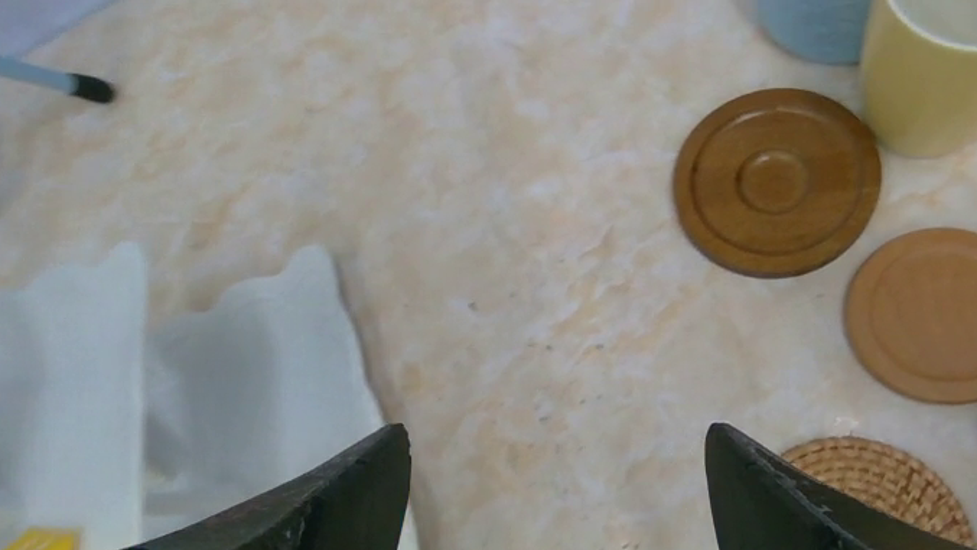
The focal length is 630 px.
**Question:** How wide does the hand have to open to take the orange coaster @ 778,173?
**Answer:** 4.2 in.

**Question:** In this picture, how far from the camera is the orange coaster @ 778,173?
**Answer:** 13.6 in.

